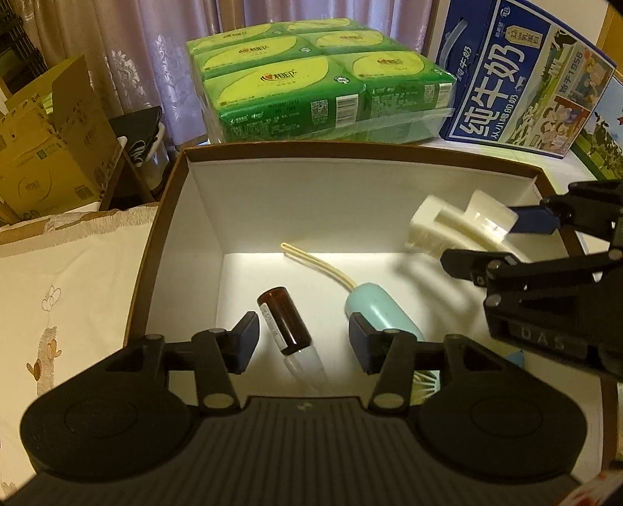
Prompt: Would a ruler show the brown vial as wider than 40 mm? True or false?
Response: False.

Prompt: So which is further, the box or the teal pod?
Response: teal pod

Prompt: I want to know how far the clip @ (x=448, y=230) is from the teal pod @ (x=380, y=310). Measure in mm. Just the number.
Response: 73

Prompt: What's the biggest dimension of the brown vial, in mm? Just the number.
Response: 48

Prompt: So how far away from us is the clip in this picture, in mm? Just the number.
Response: 160

